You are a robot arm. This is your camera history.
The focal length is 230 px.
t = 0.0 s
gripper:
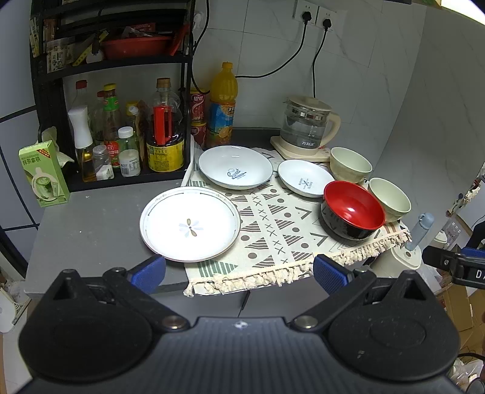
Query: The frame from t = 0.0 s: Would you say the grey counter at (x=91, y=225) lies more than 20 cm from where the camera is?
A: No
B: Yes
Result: B: Yes
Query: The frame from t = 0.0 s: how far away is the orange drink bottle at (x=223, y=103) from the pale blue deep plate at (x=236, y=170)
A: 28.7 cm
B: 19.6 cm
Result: B: 19.6 cm
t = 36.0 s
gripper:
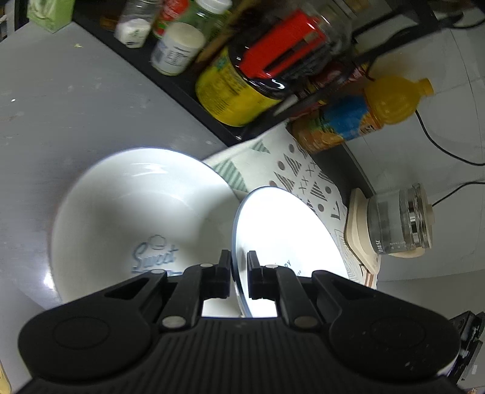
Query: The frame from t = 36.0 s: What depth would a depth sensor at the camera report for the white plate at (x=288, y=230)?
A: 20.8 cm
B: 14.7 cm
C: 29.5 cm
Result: A: 20.8 cm
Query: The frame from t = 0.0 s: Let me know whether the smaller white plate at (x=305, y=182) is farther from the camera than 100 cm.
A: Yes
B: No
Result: B: No
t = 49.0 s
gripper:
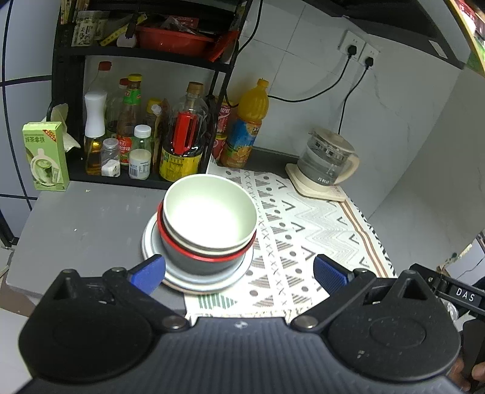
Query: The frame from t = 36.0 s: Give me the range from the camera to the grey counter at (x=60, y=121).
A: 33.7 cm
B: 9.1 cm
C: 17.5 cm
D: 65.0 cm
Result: C: 17.5 cm
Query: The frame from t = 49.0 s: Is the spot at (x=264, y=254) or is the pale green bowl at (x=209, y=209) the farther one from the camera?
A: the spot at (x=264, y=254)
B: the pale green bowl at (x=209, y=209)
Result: A: the spot at (x=264, y=254)
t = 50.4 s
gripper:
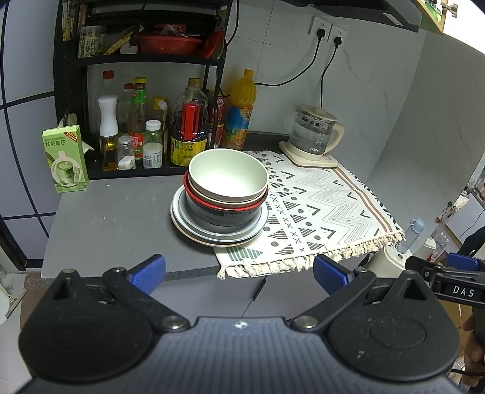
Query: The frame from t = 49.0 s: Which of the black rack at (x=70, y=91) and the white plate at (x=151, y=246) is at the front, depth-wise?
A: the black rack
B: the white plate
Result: B: the white plate
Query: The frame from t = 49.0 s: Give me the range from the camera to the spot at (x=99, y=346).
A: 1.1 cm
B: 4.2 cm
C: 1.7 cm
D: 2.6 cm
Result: B: 4.2 cm
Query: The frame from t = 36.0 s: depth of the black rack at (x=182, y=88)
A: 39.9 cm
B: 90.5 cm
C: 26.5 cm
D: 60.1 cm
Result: C: 26.5 cm
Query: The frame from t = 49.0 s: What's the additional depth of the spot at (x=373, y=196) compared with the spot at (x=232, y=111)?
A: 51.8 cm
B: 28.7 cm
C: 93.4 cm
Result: A: 51.8 cm
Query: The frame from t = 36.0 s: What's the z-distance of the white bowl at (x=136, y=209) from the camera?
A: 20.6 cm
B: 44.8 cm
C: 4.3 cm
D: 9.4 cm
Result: A: 20.6 cm
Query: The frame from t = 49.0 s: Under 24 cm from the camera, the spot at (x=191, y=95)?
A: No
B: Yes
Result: A: No
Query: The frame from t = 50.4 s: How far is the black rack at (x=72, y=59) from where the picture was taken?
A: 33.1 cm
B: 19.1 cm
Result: A: 33.1 cm
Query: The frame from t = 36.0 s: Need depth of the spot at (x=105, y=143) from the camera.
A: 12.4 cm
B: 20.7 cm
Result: B: 20.7 cm
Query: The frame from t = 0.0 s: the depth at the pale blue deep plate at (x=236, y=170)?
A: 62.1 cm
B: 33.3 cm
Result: A: 62.1 cm
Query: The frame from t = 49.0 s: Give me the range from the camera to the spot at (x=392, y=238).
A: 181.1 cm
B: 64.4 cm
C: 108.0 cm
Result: C: 108.0 cm
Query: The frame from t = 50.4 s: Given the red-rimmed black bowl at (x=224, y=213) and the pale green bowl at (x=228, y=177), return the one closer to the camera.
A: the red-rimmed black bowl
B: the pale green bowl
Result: A: the red-rimmed black bowl
